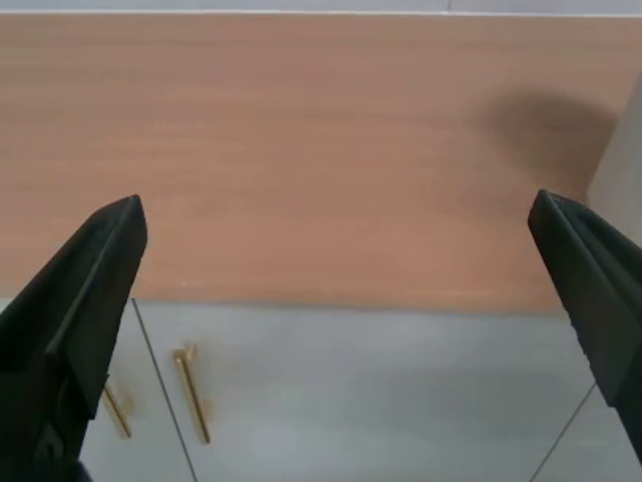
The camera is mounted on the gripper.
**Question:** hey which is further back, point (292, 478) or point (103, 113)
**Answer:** Point (292, 478)

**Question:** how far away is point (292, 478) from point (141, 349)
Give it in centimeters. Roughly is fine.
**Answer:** 31 centimetres

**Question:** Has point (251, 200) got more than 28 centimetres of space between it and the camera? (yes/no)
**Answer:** Yes

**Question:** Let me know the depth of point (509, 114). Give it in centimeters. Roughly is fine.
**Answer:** 53 centimetres

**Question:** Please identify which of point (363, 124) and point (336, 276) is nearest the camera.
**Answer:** Point (336, 276)

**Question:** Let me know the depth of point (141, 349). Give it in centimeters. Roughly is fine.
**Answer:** 40 centimetres

